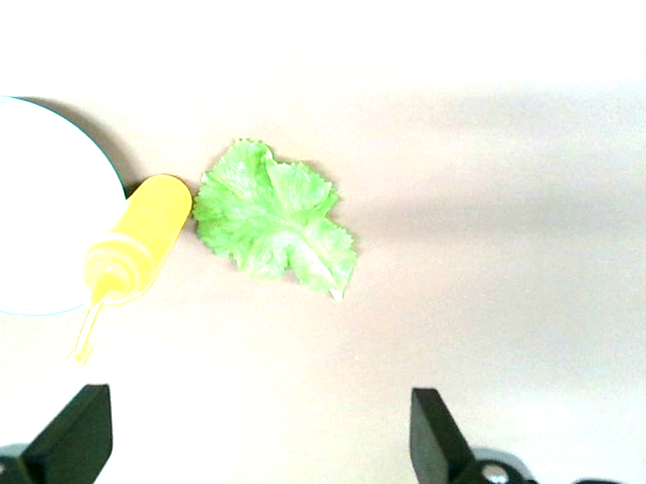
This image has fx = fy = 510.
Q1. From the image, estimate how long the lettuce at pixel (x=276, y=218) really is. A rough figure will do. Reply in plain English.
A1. Based on the photo, the length of the lettuce at pixel (x=276, y=218) is estimated at 6 inches.

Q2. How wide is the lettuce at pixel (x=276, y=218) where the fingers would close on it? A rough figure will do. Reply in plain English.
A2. For the lettuce at pixel (x=276, y=218), the width is 4 inches.

